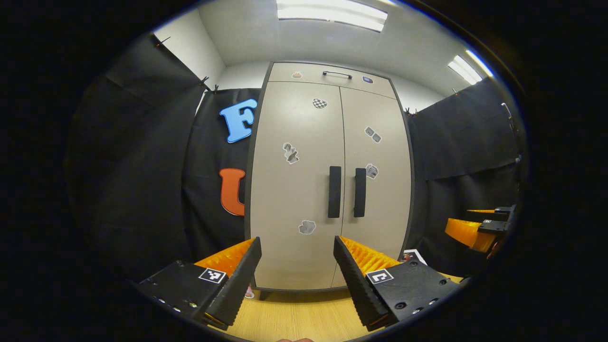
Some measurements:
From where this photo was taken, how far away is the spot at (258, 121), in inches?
The spot at (258, 121) sits about 14.8 in away.
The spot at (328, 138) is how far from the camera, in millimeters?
391 mm, roughly.
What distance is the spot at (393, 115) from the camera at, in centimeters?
That's 42.4 cm.
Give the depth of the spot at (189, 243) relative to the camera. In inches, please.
Approximately 23.2 in.
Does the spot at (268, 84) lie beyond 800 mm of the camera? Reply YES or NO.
NO
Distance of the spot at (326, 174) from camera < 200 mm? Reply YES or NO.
NO
